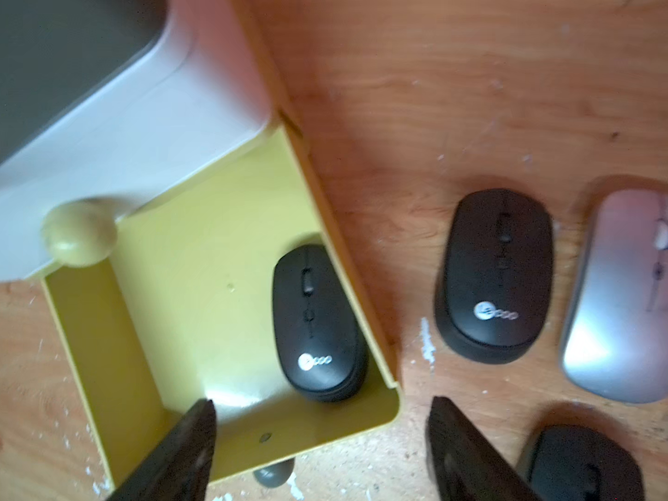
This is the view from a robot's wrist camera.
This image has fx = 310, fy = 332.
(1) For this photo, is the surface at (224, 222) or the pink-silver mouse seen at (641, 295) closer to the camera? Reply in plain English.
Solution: the pink-silver mouse seen at (641, 295)
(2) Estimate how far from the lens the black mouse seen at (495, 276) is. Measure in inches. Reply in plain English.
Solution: Depth: 7.1 inches.
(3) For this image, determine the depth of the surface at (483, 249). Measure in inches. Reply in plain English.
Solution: Roughly 7.2 inches.
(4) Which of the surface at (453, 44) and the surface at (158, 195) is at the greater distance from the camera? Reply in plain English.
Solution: The surface at (453, 44) lies farther out.
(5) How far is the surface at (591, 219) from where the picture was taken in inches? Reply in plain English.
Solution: Roughly 7.2 inches.
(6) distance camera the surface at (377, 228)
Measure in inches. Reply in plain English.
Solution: Estimated at 8.6 inches.
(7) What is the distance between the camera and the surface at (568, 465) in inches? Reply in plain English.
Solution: 7.1 inches or so.
